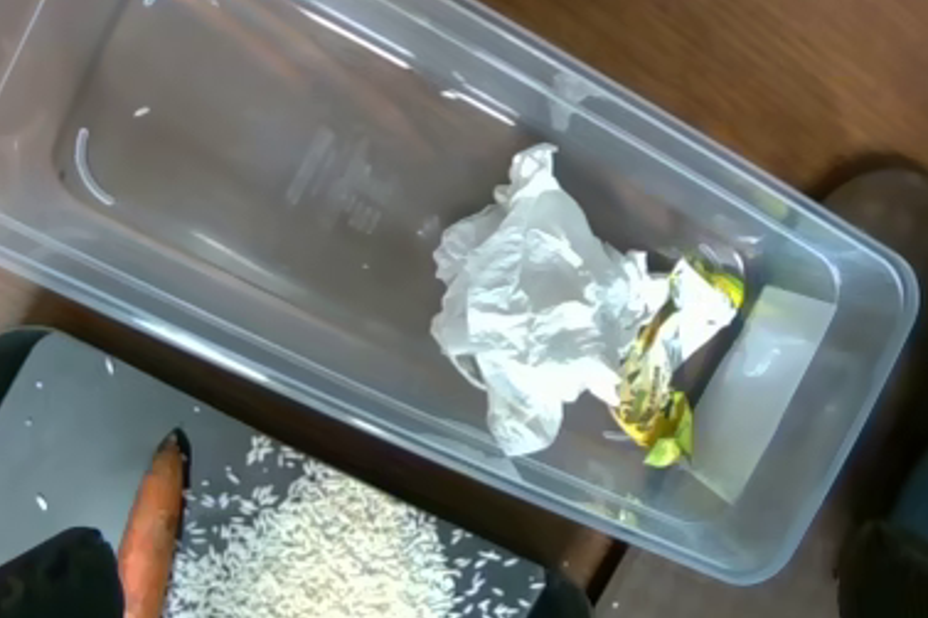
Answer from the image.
<question>What's the spacing between the jaw tips and the carrot?</question>
<answer>Right now, the carrot is 27.2 cm from the gripper tips.</answer>
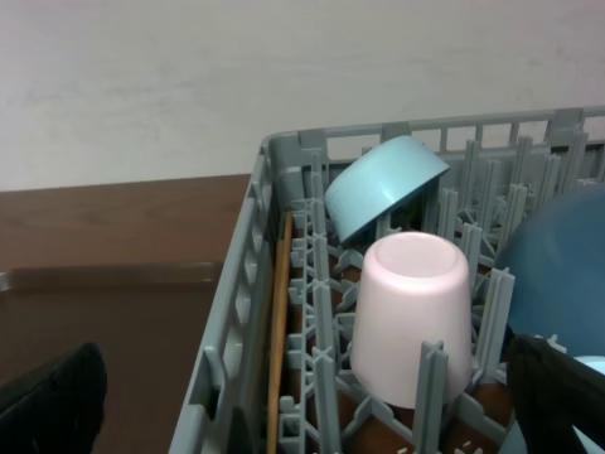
<question>What's the spacing between the jaw tips and the wooden chopstick?</question>
<answer>Right now, the wooden chopstick is 31.7 cm from the gripper tips.</answer>
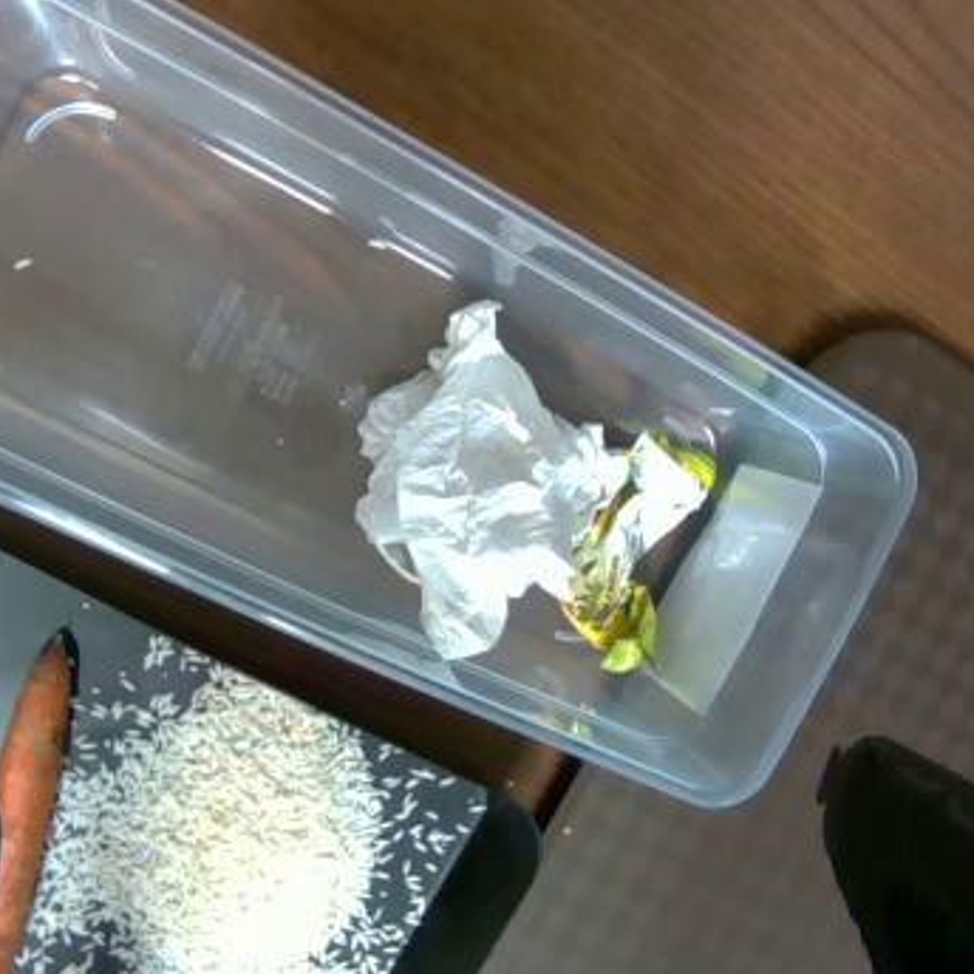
<question>What's the spacing between the jaw tips and the carrot?</question>
<answer>Right now, the carrot is 27.3 cm from the gripper tips.</answer>
